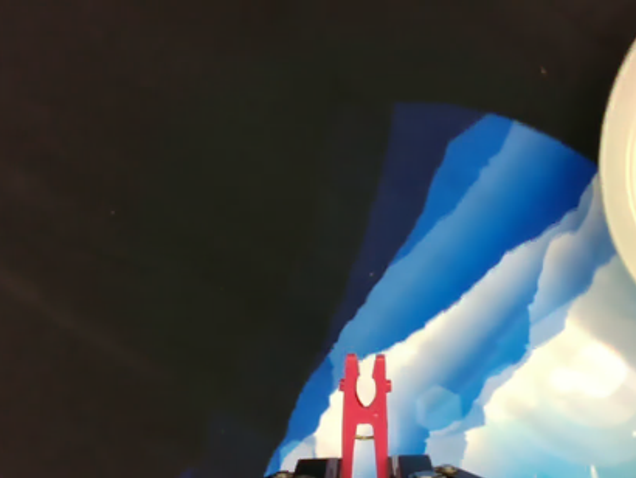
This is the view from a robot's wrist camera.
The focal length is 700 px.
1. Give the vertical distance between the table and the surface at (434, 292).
0 millimetres
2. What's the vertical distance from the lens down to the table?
380 millimetres
